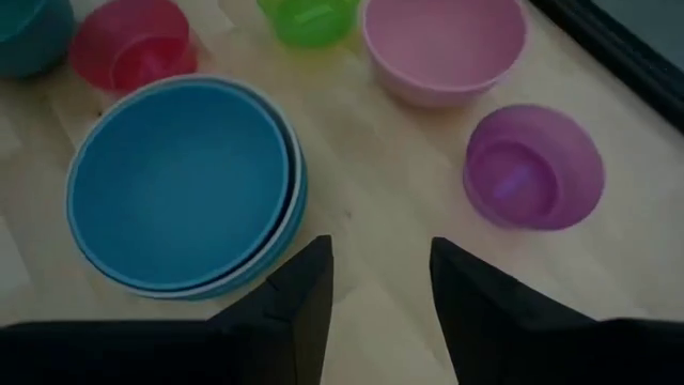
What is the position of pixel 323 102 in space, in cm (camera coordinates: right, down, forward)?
(-2.3, -10.0, 37.7)

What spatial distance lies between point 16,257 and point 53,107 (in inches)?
6.44

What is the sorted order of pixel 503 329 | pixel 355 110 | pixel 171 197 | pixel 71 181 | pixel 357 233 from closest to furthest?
1. pixel 503 329
2. pixel 71 181
3. pixel 171 197
4. pixel 357 233
5. pixel 355 110

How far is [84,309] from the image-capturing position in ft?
1.028

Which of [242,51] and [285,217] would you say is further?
[242,51]

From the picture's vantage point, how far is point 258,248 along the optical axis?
0.237 m

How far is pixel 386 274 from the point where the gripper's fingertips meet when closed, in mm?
220

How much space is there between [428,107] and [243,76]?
207 mm

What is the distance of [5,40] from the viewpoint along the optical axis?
0.327m

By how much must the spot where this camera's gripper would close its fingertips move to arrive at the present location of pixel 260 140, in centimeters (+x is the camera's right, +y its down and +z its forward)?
(-7.9, -6.2, 17.2)

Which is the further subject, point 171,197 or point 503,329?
point 171,197

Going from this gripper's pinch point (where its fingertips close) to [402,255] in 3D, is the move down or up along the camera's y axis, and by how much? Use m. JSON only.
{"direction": "down", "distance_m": 0.038}

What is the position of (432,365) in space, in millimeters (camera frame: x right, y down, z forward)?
(75, 147, 296)

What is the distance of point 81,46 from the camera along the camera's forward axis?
0.364 m

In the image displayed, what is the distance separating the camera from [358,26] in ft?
1.338

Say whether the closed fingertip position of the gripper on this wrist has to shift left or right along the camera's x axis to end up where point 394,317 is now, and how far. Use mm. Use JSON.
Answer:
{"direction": "right", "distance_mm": 34}

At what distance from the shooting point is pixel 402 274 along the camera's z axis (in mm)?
320

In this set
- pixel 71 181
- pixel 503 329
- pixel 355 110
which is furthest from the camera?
pixel 355 110

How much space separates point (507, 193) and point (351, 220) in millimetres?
156

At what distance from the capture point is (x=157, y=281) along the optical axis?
228mm

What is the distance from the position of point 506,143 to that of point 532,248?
107mm

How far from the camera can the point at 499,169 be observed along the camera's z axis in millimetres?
347

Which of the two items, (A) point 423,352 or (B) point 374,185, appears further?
(B) point 374,185

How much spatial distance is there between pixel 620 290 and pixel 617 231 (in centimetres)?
5.5

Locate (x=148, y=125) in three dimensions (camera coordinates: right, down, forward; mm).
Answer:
(-157, -55, 276)

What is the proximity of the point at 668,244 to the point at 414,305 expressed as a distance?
25.0 cm

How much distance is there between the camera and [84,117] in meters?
0.374
